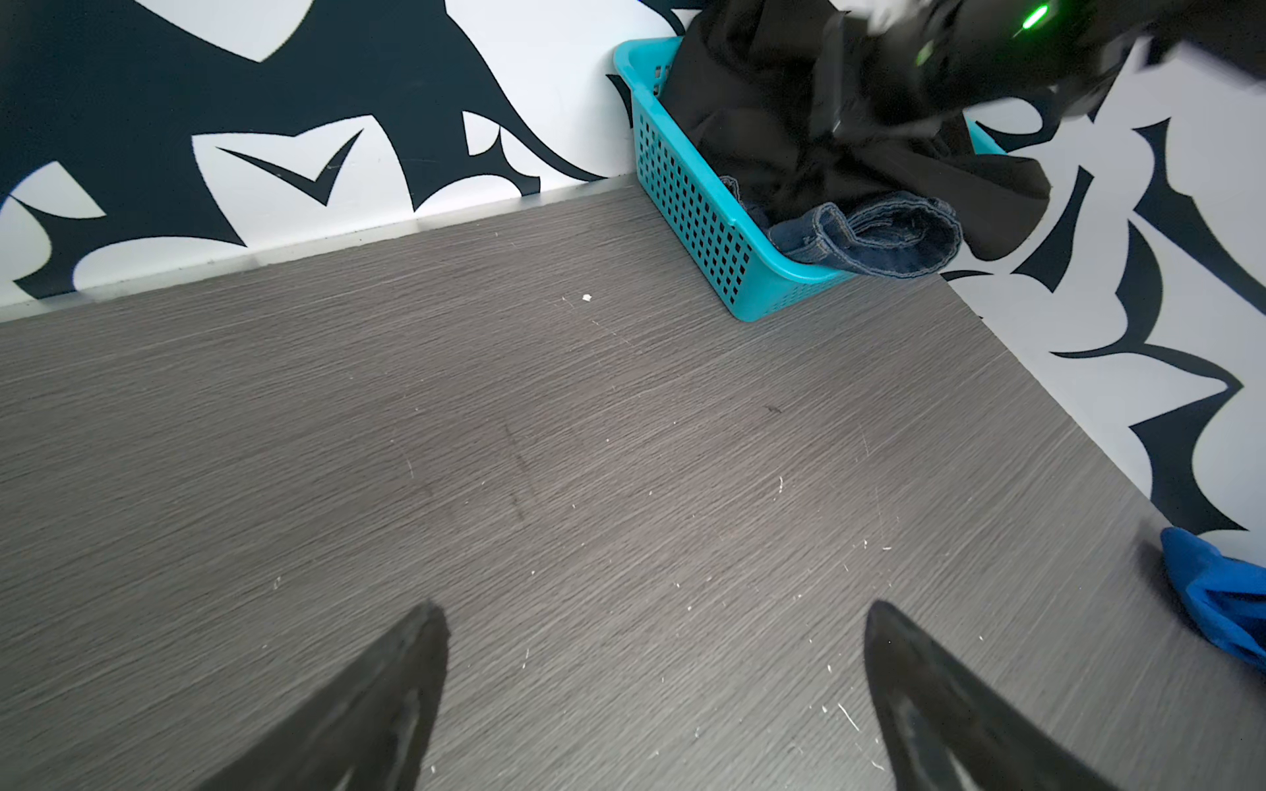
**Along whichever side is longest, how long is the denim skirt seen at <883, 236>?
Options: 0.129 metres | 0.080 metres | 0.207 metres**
0.129 metres

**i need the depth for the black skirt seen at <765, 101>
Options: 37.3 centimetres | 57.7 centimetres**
37.3 centimetres

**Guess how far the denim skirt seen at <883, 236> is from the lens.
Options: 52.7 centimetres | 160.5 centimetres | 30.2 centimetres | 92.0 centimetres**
30.2 centimetres

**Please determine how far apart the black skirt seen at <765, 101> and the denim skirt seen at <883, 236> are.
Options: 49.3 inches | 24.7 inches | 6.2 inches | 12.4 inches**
6.2 inches

